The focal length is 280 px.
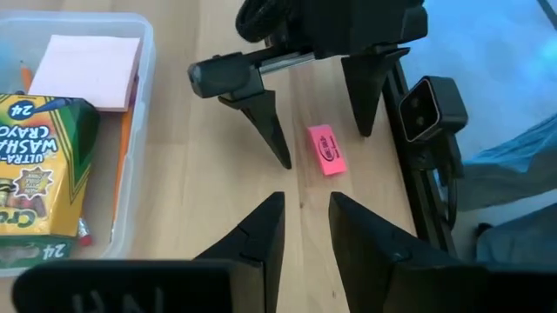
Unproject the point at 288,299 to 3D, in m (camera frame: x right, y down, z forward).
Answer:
(0.006, 0.101, 0.201)

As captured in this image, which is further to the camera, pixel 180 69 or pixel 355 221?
pixel 180 69

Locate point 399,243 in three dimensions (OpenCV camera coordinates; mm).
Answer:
(28, 20, 65)

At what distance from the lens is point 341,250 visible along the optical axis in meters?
0.088

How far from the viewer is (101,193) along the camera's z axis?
21.7cm

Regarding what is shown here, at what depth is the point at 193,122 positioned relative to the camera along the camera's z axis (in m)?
0.253

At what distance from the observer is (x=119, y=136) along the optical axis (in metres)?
0.237

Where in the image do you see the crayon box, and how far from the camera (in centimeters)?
(37, 165), 18.0 centimeters

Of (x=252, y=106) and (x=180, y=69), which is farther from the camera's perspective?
(x=180, y=69)

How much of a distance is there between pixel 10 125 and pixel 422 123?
30.1 centimetres

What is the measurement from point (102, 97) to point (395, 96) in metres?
0.265

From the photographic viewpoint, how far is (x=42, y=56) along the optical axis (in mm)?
260

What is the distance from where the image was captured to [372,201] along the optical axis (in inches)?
9.40

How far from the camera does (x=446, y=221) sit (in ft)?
0.773

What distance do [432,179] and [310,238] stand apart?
0.403 ft

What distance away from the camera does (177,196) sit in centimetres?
22.4

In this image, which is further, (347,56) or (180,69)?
(180,69)

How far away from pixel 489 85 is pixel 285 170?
1.502 metres
